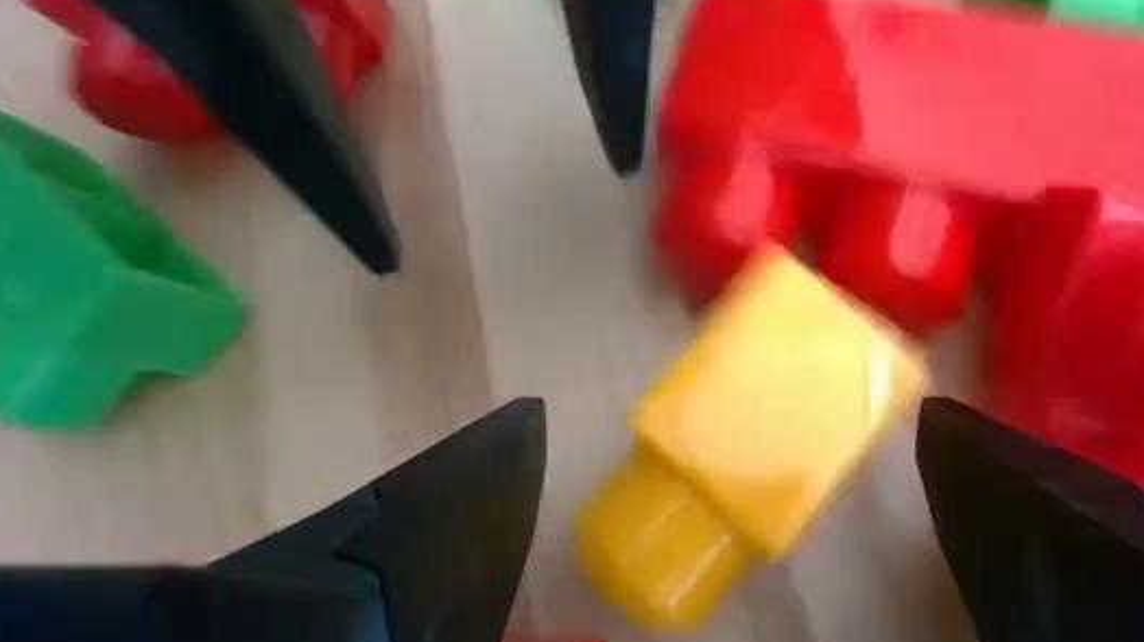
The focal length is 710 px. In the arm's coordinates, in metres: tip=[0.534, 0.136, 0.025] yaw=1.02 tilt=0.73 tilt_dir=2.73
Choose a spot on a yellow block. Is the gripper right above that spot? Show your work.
Yellow block: at (760, 420)
Going straight down, the gripper lands at: (735, 424)
Error right in the picture: about 0.004 m
Error up in the picture: about 0.000 m
Picture right, in the arm's axes = (cos(yaw), sin(yaw)) = (cos(1.02), sin(1.02)) = (0.523, 0.852)
Picture up, in the arm's axes = (-sin(yaw), cos(yaw)) = (-0.852, 0.523)
Move = error right * picture right + error up * picture up = 0.004 * (0.523, 0.852) + 0.000 * (-0.852, 0.523) = (0.002, 0.003) m
Goal = tip + move = (0.534, 0.136) + (0.002, 0.003) = (0.536, 0.139) m
Length of the move = sqrt(0.002^2 + 0.003^2) = 0.004 m
Lined up (within 0.02 m)? 0.004 < 0.02, so yes
